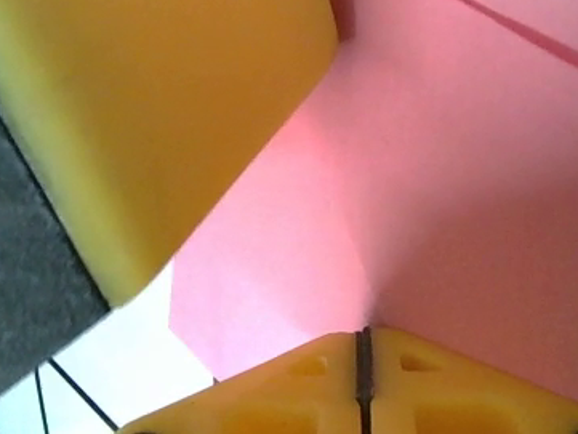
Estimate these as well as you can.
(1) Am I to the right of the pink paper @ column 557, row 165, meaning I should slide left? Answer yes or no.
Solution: No
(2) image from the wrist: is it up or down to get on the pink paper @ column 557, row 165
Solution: Up
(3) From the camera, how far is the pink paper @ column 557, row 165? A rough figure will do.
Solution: Approximately 3 in
